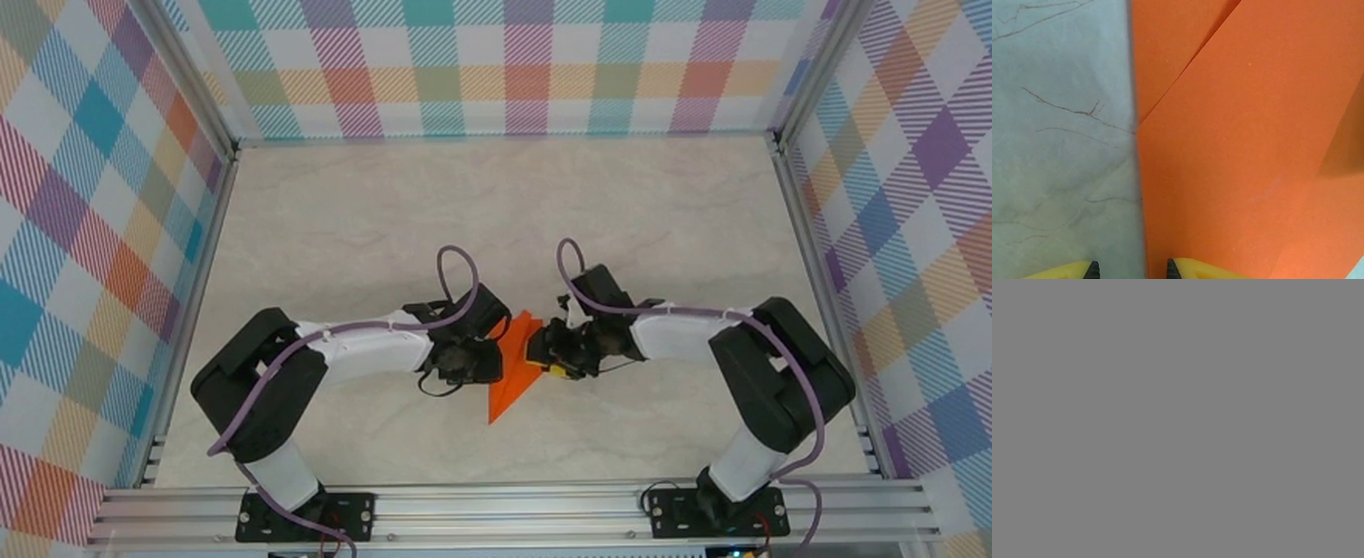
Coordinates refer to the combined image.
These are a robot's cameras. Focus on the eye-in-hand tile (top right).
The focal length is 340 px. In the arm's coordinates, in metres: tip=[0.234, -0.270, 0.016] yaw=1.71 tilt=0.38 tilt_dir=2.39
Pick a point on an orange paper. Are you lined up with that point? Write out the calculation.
Orange paper: at (1264, 136)
Where the gripper would land: (1129, 271)
Gap right in the image ≈ 0.038 m
Gap up in the image ≈ 0.036 m
Image right, in the arm's axes = (cos(yaw), sin(yaw)) = (cos(1.71), sin(1.71)) = (-0.139, 0.990)
Image up, in the arm's axes = (-sin(yaw), cos(yaw)) = (-0.990, -0.139)
Move = gap right × image right + gap up × image up = 0.038 × (-0.139, 0.990) + 0.036 × (-0.990, -0.139) = (-0.041, 0.033) m
New position = tip + move = (0.234, -0.270) + (-0.041, 0.033) = (0.193, -0.237) m
Length of the move = √((-0.041)² + 0.033²) = 0.053 m
Lined up (within 0.02 m)? 0.053 ≥ 0.02, so no
